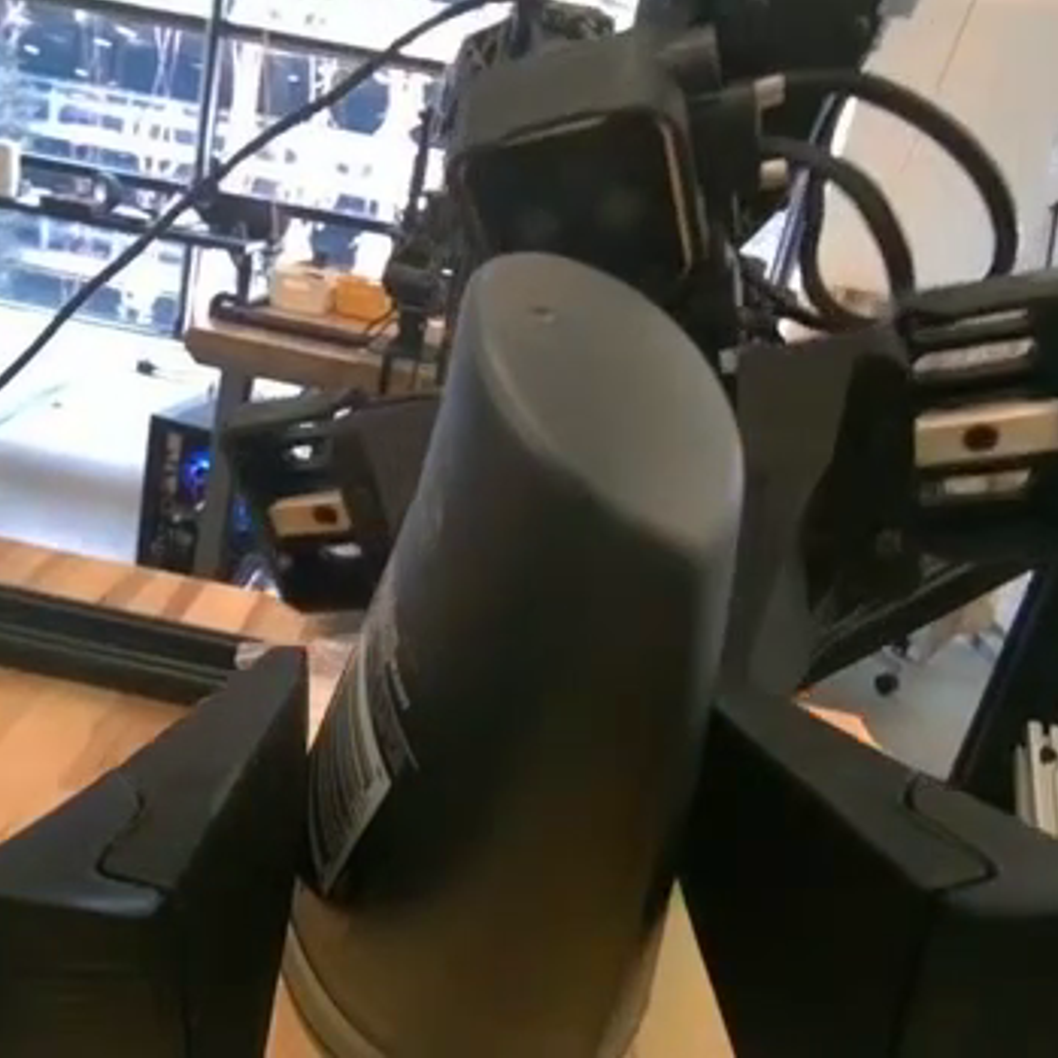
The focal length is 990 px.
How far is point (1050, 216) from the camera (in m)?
3.866
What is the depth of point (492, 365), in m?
0.078
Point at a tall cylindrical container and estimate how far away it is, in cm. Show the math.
Position in the image: (507, 744)
Endpoints: (363, 638), (704, 713)
Span in the image = √((704 − 363)² + (713 − 638)²) = 349 px
True span ≈ 3.0 cm
Distance from the camera = focal length × true span / span in the image = 990 × 3.0 / 349 = 8.5 cm
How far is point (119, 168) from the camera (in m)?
4.512
